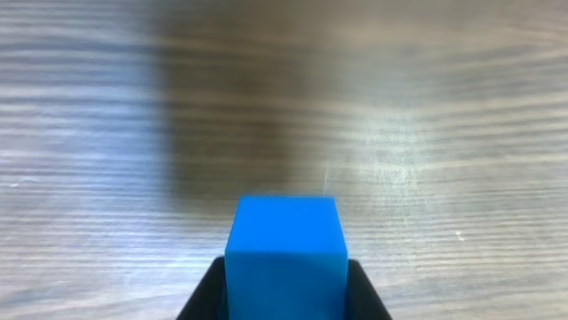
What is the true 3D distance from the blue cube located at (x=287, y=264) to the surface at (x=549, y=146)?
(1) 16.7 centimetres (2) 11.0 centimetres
(2)
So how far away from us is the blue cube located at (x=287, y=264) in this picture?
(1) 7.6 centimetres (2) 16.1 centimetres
(1)
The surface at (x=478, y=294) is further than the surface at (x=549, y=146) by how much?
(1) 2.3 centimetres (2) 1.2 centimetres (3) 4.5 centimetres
(1)
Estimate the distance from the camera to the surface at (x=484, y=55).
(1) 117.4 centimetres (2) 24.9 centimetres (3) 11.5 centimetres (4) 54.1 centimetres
(3)
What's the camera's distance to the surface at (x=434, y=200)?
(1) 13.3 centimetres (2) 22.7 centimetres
(1)
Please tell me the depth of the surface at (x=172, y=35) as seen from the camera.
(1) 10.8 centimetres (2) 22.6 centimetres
(1)
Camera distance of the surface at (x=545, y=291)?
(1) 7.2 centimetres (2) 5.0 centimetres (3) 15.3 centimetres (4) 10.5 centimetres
(3)
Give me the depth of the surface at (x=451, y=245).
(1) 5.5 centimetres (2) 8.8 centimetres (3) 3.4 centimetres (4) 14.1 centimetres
(4)
